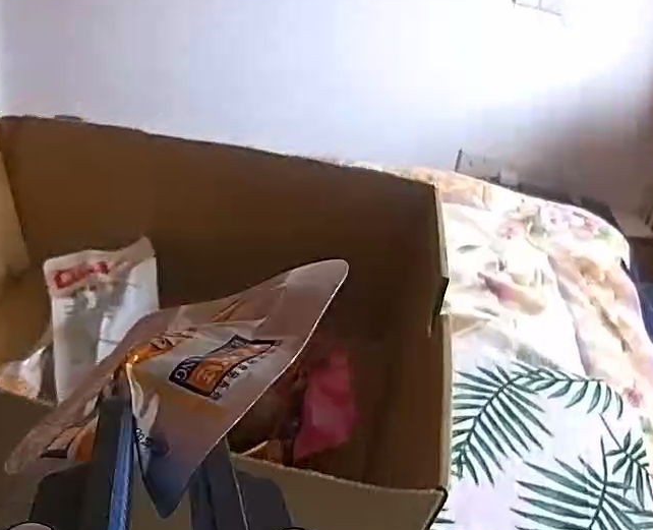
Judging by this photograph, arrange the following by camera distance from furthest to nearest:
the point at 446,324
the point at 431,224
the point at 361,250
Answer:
the point at 361,250
the point at 431,224
the point at 446,324

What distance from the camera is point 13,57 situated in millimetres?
2043

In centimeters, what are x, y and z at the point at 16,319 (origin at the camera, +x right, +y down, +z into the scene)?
(-20.6, 3.8, 38.2)

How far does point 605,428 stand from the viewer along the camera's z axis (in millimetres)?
391

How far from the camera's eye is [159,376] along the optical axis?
0.121m

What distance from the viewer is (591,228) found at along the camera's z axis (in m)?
1.260

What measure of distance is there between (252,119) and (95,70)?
1.958 ft

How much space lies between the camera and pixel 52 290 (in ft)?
1.233

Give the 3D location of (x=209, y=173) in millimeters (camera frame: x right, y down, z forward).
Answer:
(-72, -57, 383)

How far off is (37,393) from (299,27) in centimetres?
180.4

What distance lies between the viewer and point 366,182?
37.2 centimetres

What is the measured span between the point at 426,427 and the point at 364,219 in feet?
0.596

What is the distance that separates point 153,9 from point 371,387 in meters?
1.891

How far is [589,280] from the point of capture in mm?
1102

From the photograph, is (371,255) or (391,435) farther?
(371,255)

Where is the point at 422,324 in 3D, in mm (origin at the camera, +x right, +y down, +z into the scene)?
(47, 28, 297)

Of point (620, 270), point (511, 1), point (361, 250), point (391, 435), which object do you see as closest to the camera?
point (391, 435)

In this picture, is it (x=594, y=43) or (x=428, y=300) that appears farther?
(x=594, y=43)

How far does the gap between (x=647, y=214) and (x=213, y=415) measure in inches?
89.18

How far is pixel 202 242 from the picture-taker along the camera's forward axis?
1.329 ft

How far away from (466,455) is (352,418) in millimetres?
93

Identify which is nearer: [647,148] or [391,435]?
[391,435]

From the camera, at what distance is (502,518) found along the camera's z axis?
319 mm
